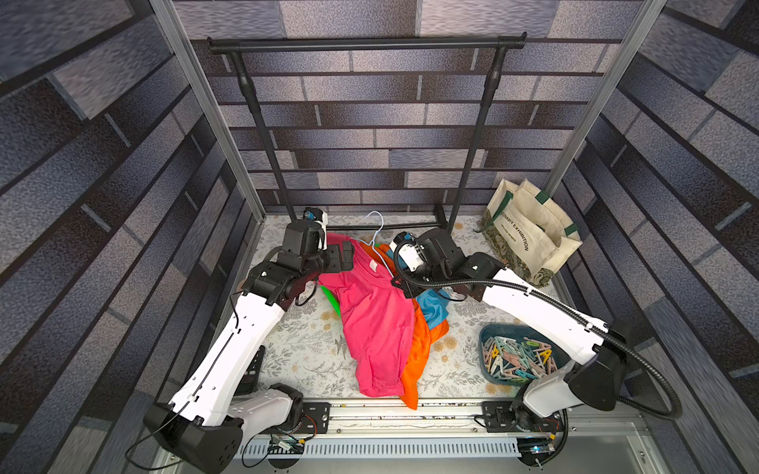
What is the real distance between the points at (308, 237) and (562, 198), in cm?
101.0
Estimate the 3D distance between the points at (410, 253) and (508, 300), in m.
0.244
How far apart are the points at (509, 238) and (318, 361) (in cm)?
74.8
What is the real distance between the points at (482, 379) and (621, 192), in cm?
66.2
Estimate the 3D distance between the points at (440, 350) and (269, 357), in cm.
51.5
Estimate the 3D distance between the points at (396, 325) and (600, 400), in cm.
42.2
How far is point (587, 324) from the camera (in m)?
0.432
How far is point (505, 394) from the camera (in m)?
0.796
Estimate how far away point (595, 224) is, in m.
0.920
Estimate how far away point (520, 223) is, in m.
0.935
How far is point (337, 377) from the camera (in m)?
0.826
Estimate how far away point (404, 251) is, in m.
0.681
